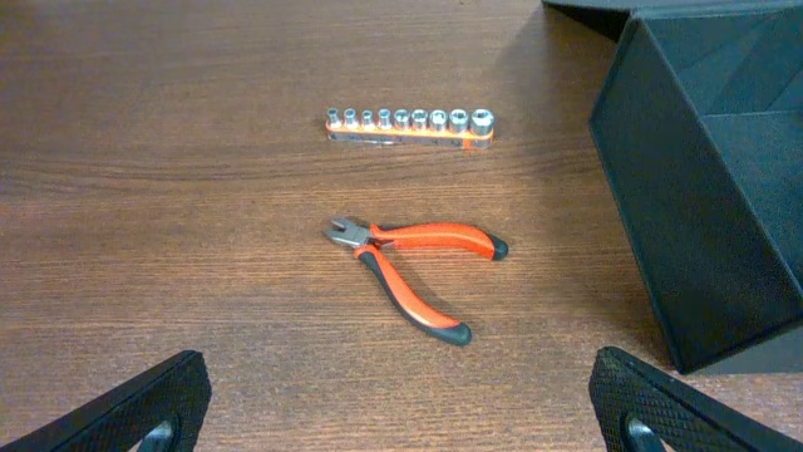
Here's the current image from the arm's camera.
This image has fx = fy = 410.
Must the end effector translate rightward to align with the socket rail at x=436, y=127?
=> yes
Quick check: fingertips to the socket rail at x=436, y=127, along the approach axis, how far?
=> Roughly 21.6 centimetres.
